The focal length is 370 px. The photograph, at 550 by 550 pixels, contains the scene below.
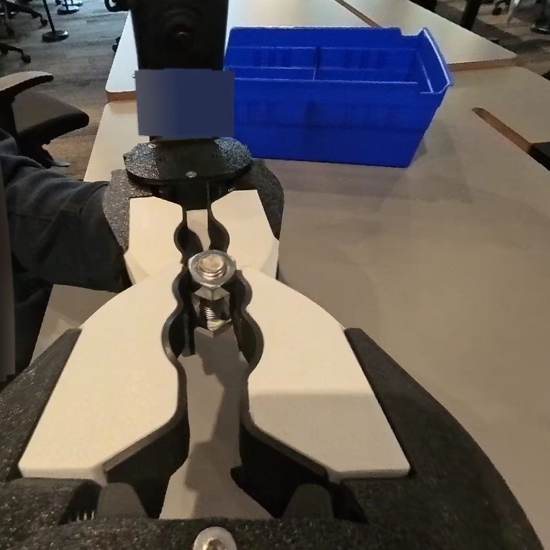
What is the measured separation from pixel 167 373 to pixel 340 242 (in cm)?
34.3

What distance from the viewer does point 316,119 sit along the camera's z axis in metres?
0.469

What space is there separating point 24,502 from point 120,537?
19 mm

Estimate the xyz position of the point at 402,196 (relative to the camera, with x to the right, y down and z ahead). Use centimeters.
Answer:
(14.1, -8.9, 46.9)

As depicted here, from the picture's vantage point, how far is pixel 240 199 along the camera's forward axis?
193 mm

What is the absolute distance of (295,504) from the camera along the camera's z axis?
0.183 feet

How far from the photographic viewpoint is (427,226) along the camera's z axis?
1.415 ft

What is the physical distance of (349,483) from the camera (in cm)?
6.2

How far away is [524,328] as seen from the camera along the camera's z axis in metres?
0.341

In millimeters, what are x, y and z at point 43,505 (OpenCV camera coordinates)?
(-36, 36, 49)

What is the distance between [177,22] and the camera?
0.566 ft

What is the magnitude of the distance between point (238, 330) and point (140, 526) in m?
0.082

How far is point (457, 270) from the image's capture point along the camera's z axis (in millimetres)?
385

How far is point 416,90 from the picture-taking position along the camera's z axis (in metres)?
0.438

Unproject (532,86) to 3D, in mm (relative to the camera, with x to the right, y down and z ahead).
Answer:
(413, -307, 717)
